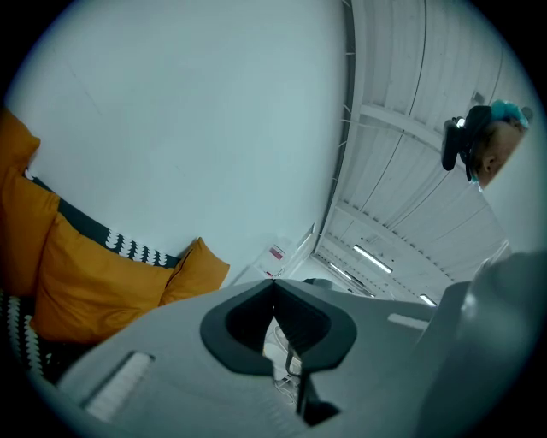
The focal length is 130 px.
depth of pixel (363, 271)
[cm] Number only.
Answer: 429.8
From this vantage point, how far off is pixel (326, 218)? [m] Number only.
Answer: 3.541
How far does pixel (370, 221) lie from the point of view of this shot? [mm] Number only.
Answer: 2518
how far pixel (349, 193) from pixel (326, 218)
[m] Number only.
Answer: 1.217
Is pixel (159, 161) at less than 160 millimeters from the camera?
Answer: nope
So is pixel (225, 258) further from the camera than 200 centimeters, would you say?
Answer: nope
